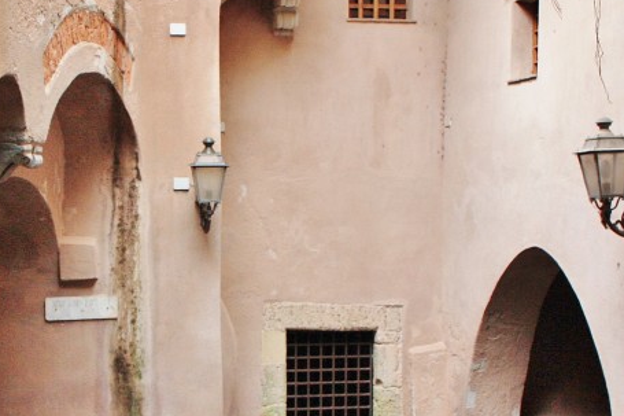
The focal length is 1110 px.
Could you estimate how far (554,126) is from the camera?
28.8 feet

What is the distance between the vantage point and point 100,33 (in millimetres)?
7842

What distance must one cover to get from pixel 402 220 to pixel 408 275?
20.7 inches

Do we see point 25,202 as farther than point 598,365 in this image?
No

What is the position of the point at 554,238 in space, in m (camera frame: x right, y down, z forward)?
(1.85, 0.24, 8.68)

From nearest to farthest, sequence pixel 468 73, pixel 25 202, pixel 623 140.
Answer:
pixel 623 140
pixel 25 202
pixel 468 73

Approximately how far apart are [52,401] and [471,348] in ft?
12.5

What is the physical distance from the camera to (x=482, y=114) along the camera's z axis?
395 inches

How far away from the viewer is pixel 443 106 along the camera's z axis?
10.8 metres

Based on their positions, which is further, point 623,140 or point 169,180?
point 169,180

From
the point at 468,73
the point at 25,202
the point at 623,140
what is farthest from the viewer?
the point at 468,73

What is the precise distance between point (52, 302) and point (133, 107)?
168 centimetres

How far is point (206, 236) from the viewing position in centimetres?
917

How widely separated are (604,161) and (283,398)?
14.8ft

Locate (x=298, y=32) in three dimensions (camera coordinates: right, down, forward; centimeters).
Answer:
(-14, -163, 1047)

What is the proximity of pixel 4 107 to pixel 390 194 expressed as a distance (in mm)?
5226

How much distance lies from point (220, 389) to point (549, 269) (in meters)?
3.04

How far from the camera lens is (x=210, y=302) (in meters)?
9.20

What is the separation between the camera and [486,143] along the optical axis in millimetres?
9933

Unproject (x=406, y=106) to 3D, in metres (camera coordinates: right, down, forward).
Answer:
(0.89, -0.96, 10.71)

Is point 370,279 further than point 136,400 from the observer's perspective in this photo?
Yes

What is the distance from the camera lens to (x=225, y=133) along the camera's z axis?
10.3 meters

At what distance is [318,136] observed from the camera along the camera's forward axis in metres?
10.5
